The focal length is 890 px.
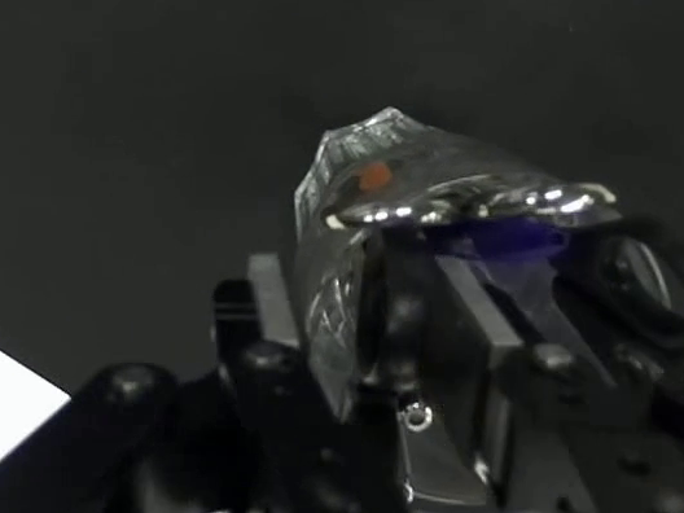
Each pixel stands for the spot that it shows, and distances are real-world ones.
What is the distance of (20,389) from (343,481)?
252 mm

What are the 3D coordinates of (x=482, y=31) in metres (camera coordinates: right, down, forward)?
(0.045, -0.073, 0.297)

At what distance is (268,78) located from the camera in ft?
0.95

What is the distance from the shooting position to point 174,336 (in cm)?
32.0

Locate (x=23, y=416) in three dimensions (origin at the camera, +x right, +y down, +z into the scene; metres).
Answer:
(-0.119, 0.061, 0.322)

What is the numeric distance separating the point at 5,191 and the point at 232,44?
9.1 centimetres

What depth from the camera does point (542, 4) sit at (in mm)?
297

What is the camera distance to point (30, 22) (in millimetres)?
267

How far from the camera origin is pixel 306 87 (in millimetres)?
293

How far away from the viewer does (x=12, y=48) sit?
0.882ft

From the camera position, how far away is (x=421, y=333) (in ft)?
0.51

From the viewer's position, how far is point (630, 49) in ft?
1.01

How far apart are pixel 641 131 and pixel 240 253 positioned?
0.14 m

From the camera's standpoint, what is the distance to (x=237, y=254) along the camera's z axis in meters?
0.31

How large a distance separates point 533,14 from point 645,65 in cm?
4.3

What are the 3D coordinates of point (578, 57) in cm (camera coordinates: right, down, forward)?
(7.6, -6.6, 30.6)
